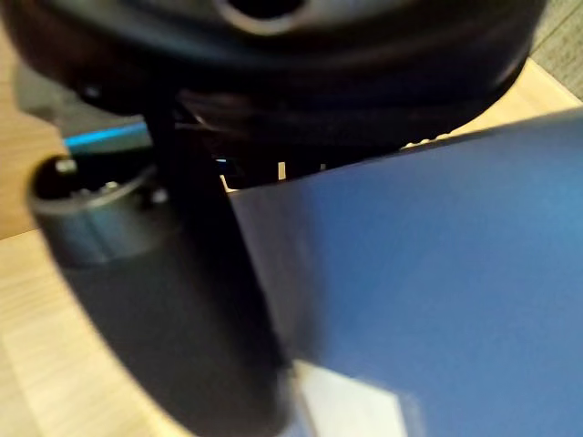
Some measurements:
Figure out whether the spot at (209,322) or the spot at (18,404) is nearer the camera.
The spot at (209,322)
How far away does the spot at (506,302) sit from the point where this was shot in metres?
0.060 m
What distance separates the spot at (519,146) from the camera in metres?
0.063 m
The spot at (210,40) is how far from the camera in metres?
0.044 m
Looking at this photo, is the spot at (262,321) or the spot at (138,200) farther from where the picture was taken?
The spot at (262,321)
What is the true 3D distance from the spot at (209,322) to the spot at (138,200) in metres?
0.032 m
